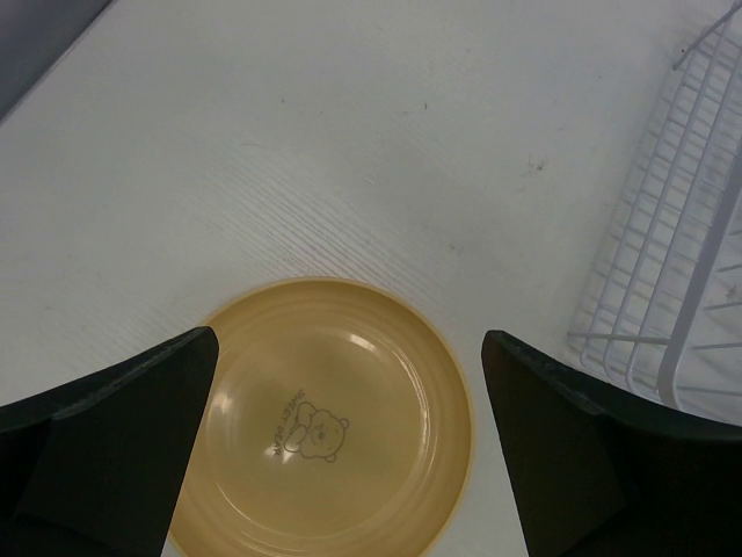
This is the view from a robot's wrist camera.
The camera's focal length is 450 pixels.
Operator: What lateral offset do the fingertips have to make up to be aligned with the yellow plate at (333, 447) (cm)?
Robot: left by 1.6 centimetres
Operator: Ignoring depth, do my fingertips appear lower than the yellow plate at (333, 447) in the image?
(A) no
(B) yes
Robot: (A)
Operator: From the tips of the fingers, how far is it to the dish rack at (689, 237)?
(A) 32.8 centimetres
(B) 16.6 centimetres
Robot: (A)
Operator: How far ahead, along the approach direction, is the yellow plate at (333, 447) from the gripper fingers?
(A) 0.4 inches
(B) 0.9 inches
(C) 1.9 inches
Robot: (B)
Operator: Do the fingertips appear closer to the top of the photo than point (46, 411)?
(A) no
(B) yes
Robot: (B)
